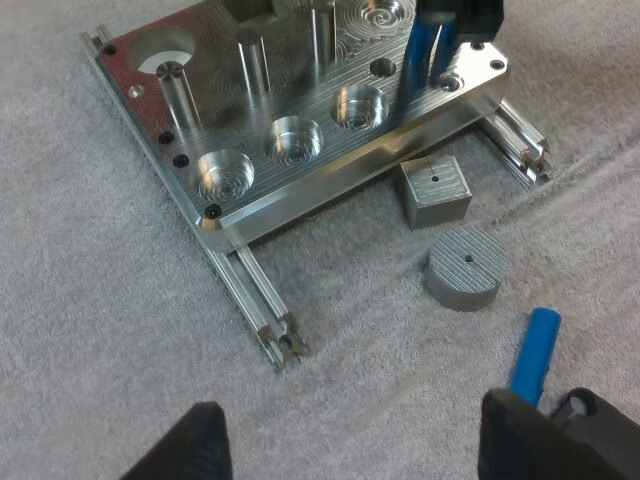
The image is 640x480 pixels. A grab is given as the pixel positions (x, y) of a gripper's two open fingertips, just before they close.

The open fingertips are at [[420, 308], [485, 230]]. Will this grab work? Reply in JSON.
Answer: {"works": true}

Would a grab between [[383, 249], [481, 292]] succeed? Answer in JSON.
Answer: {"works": false, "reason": "finger_hits_object"}

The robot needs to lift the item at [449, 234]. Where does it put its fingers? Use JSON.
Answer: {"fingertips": [[412, 255], [514, 293]]}

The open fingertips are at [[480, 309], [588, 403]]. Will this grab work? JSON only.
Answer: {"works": false, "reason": "blocked"}

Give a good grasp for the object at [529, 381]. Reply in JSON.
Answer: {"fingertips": [[501, 343], [566, 368]]}

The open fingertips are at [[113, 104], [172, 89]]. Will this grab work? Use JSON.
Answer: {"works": false, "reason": "finger_hits_object"}

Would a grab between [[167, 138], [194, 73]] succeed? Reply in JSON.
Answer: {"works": true}

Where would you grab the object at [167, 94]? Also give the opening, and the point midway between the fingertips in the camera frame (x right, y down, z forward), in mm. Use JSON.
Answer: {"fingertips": [[151, 113], [210, 97]], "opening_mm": 39, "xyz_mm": [-98, -94, 395]}

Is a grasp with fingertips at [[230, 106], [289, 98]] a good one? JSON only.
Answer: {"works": false, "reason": "misses"}

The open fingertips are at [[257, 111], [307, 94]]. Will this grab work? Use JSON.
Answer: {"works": false, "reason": "misses"}

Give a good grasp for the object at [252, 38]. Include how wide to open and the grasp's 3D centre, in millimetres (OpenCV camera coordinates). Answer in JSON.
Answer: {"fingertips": [[226, 75], [282, 67]], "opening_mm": 38, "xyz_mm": [-52, -120, 409]}

